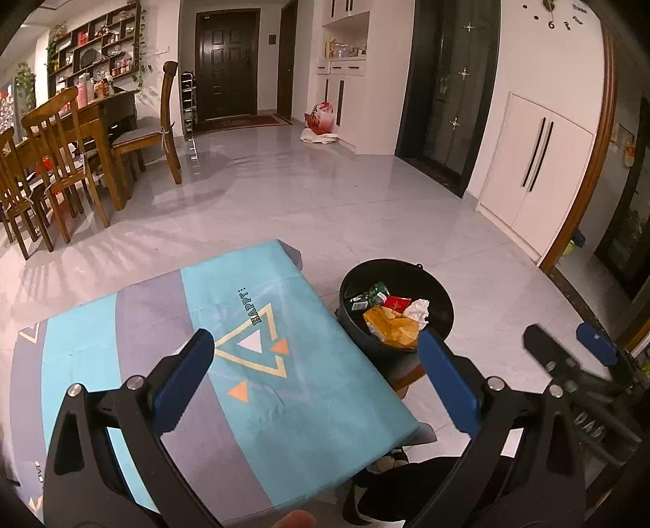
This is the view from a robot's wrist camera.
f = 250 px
Input: How far does point [451, 172] lie from the point of view of this shot? [cm] Tell me briefly.
Output: It's roughly 193.0 centimetres from the lens.
Input: Along the viewing direction, how far away is point [184, 332]? [cm] Tell me briefly.
Output: Its depth is about 37.6 centimetres.
Input: Is point [166, 313] nearer to the camera than point [344, 169], or the other way round? Tell me briefly.
Output: Looks like point [166, 313].
Input: what depth is point [218, 320] at
[cm] Tell me briefly.
Output: Maybe 40.0 centimetres.
